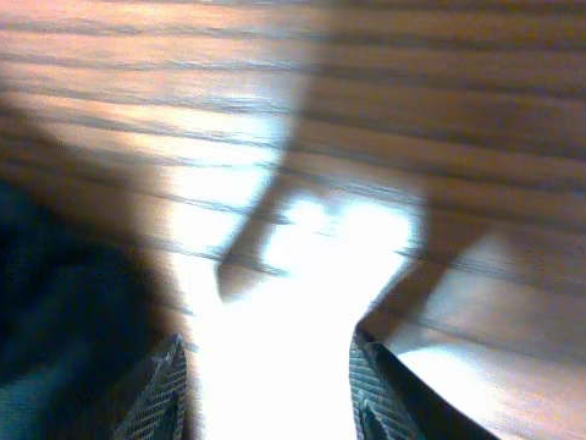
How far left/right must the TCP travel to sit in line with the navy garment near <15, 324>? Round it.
For the navy garment near <15, 324>: 7 cm to the left.
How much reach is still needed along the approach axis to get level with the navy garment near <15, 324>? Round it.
About 1 cm, forward only.
